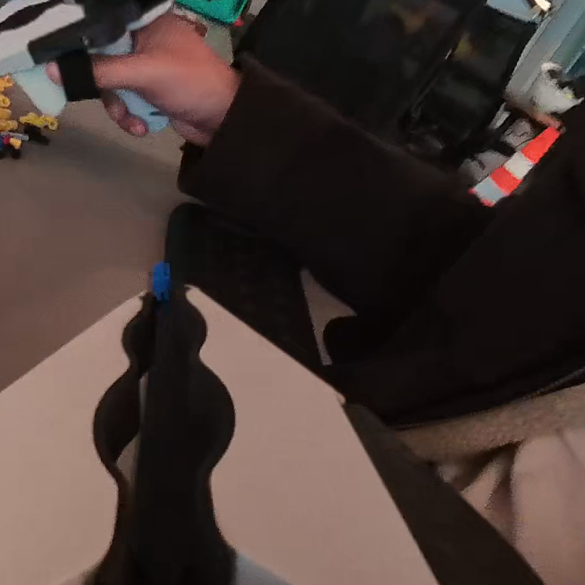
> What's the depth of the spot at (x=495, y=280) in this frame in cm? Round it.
The camera is 37 centimeters from the spot at (x=495, y=280).
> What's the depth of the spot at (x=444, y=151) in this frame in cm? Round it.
The camera is 345 centimeters from the spot at (x=444, y=151).
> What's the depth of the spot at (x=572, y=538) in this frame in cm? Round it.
The camera is 30 centimeters from the spot at (x=572, y=538).
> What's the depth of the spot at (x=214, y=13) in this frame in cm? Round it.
The camera is 133 centimeters from the spot at (x=214, y=13).
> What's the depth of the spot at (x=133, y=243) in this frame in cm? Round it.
The camera is 39 centimeters from the spot at (x=133, y=243).
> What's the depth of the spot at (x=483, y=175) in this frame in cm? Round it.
The camera is 347 centimeters from the spot at (x=483, y=175).
